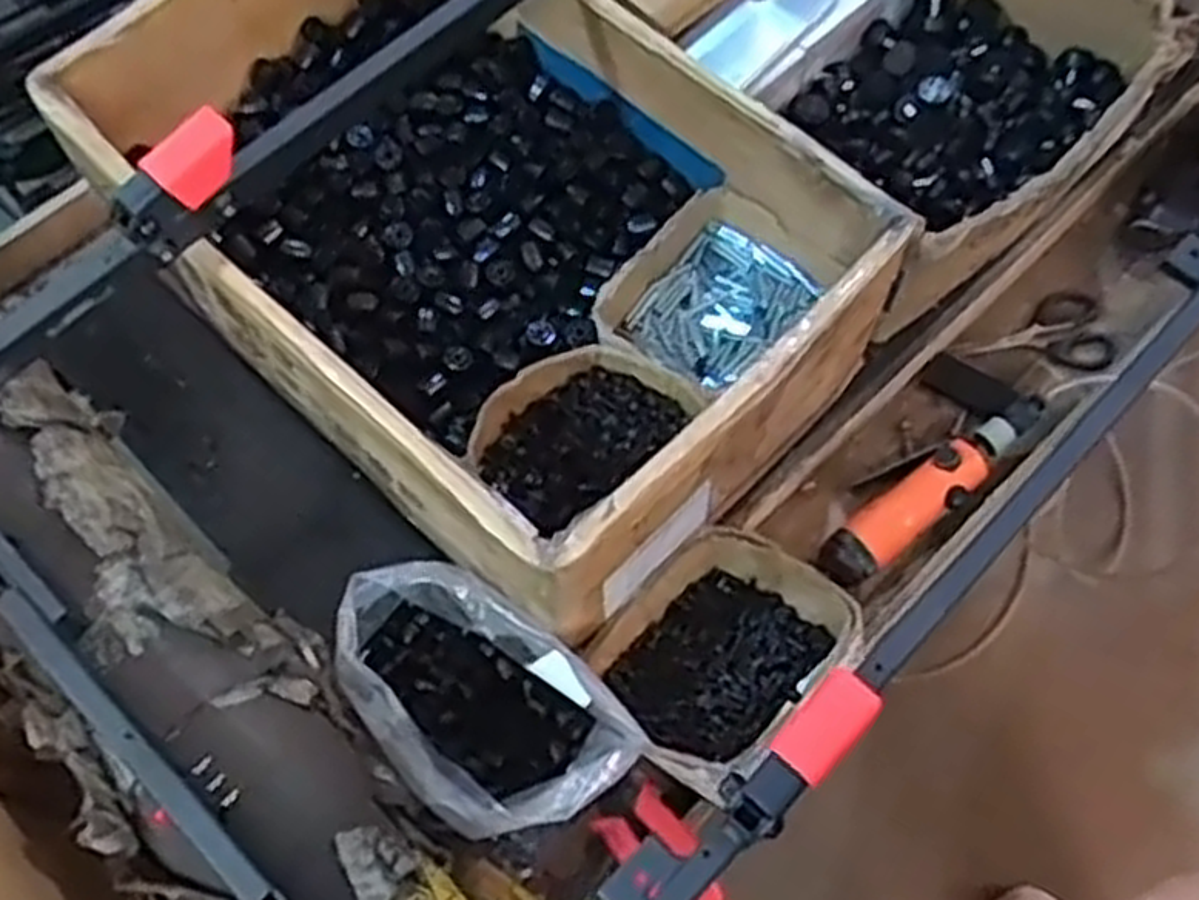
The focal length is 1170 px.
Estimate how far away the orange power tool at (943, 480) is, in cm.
87.5
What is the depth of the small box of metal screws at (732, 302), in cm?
86.3
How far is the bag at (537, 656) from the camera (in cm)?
72.8
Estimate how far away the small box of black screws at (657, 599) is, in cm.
77.3
